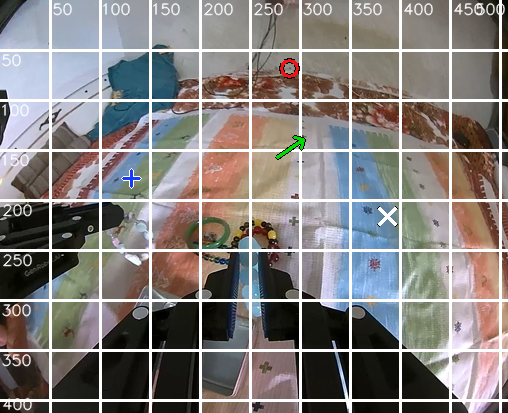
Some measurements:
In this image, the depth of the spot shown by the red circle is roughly 0.746 m.
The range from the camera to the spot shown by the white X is 0.325 m.
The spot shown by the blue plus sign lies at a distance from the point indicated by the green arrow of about 0.450 m.
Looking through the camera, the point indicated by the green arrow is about 0.499 m away.
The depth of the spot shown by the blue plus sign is 0.443 m.
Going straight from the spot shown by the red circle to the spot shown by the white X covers 0.761 m.
